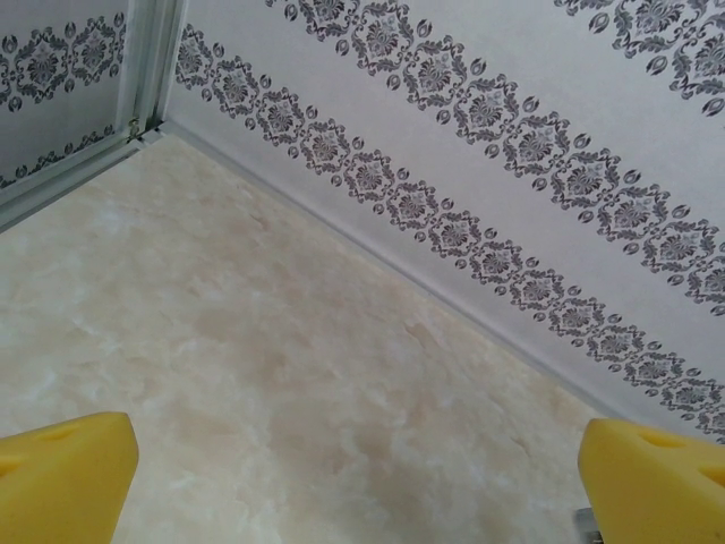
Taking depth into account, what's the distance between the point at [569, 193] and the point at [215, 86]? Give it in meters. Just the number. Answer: 0.401
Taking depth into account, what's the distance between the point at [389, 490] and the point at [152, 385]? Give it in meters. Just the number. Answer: 0.209
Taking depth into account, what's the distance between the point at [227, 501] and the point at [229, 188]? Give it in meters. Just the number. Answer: 0.323
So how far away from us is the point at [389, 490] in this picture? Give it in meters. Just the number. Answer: 0.370
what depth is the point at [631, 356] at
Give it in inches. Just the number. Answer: 21.2
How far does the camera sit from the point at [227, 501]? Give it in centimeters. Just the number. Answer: 31.1
